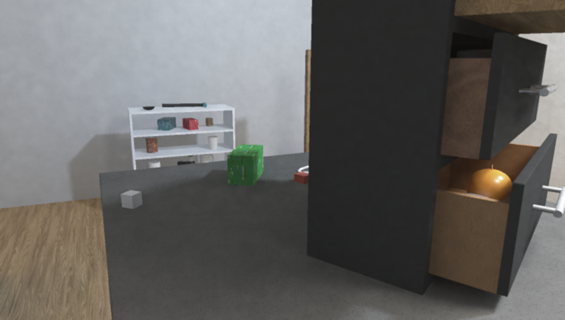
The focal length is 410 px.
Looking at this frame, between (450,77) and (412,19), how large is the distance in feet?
0.265

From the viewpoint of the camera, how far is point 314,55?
54.8cm

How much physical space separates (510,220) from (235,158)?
2.039ft

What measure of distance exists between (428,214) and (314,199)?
6.50 inches

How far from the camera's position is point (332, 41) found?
52.7 cm

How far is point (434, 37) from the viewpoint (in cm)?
45.0

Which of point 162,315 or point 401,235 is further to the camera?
point 401,235

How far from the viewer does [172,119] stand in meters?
2.829

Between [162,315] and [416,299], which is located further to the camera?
[416,299]

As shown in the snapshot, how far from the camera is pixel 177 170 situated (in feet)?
3.609

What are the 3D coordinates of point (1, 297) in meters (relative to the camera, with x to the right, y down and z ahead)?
(-1.299, 0.636, 1.875)

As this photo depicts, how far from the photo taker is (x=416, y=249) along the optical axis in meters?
0.510

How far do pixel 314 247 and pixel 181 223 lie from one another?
26.7cm

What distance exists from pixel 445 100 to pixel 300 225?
0.360 metres

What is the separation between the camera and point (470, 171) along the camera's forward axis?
33.76 inches

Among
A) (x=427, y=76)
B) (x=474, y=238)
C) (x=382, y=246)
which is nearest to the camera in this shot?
(x=427, y=76)

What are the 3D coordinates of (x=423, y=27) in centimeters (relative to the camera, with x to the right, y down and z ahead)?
(15.8, -14.8, 45.5)

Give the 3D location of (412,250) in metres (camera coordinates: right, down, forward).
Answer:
(0.164, 0.114, 0.514)

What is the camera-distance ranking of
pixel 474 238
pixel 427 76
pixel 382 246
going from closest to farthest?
pixel 427 76
pixel 474 238
pixel 382 246

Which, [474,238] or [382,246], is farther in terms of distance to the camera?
[382,246]

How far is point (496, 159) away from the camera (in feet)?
2.698

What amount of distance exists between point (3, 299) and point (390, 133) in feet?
6.814

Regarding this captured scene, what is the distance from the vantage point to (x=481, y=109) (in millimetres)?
461
